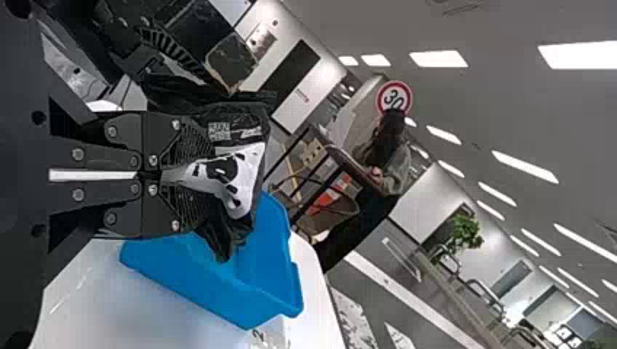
<question>How far away does the surface at (197, 287) sit from the point where this was shot, in metres?</question>
<answer>About 0.36 metres from the camera.</answer>
<question>Checking: how far is the surface at (345, 274) from the surface at (349, 294), in metres?</question>
<answer>My estimate is 0.38 metres.</answer>
<question>The surface at (319, 83) and the surface at (387, 288): distance, in metres?</question>
<answer>Best guess: 3.70 metres.</answer>
<question>Is it more than 1 metre from the camera to the surface at (549, 48)?</question>
<answer>yes</answer>
<question>Using depth, how far is the surface at (587, 37) from the surface at (549, 48), in metres?</question>
<answer>Roughly 0.25 metres in a straight line.</answer>
<question>In this picture, how far from the camera is the surface at (319, 83), in metres?</question>
<answer>About 5.79 metres.</answer>
<question>Tell me the distance from the viewpoint to the surface at (349, 294). Measure in metres.</question>
<answer>Roughly 2.92 metres.</answer>
<question>Which sits closer to the camera, the surface at (345, 274) or the surface at (387, 288), in this frame?</question>
<answer>That would be the surface at (345, 274).</answer>
